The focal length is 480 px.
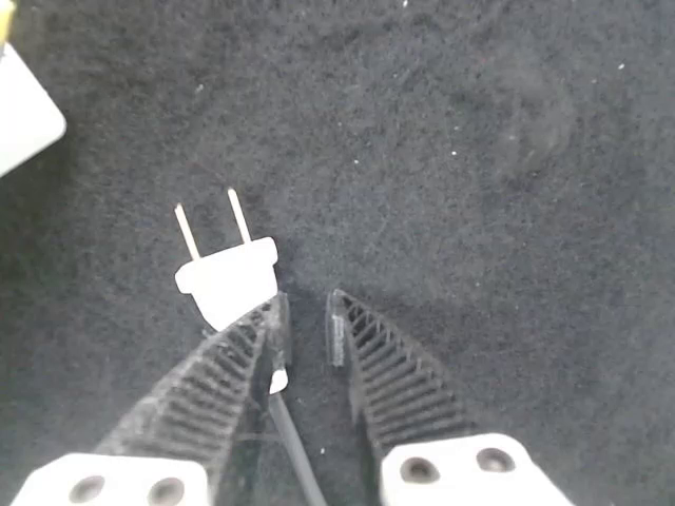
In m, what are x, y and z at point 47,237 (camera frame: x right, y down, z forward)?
(-0.070, -0.002, 0.118)

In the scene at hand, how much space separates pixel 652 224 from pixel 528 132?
43 mm

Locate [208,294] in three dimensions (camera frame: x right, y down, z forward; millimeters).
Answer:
(-31, 13, 122)

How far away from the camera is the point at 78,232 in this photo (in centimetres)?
11.9

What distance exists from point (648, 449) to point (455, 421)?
3.71 inches

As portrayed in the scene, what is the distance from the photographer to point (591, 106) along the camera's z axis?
12.4 cm

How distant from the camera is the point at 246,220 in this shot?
12.1 centimetres

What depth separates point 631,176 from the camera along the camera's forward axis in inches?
5.01

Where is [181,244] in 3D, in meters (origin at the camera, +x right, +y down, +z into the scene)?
(-0.038, 0.000, 0.121)

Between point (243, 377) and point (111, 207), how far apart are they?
57 millimetres

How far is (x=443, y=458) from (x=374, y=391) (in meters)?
0.019

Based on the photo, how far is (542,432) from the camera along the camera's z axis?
13.6cm

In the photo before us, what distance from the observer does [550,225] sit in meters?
0.127

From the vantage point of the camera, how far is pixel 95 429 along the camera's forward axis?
4.98 inches

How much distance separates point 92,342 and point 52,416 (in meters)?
0.023

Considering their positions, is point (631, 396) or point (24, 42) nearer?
point (24, 42)

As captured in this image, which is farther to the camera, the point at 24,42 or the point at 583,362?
the point at 583,362

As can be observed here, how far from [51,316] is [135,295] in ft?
0.071

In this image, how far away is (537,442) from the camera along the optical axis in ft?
0.448

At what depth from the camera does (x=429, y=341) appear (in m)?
0.130
